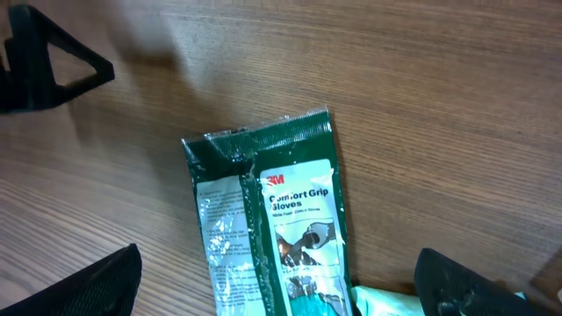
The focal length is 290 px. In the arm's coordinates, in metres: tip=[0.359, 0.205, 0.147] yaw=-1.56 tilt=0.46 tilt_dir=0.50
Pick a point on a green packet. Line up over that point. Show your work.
Green packet: pixel (264, 169)
Spot straight below the gripper: (319, 194)
Error right in the image ≈ -0.049 m
Error up in the image ≈ 0.020 m
Image right, in the arm's axes = (cos(yaw), sin(yaw)) = (cos(-1.56), sin(-1.56)) = (0.011, -1.000)
Image up, in the arm's axes = (-sin(yaw), cos(yaw)) = (1.000, 0.011)
Move = error right × image right + error up × image up = -0.049 × (0.011, -1.000) + 0.020 × (1.000, 0.011) = (0.019, 0.049) m
Target = tip + move = (0.359, 0.205) + (0.019, 0.049) = (0.378, 0.254) m
Length of the move = √(0.019² + 0.049²) = 0.053 m
Lined up already (within 0.02 m)? 0.053 ≥ 0.02, so no
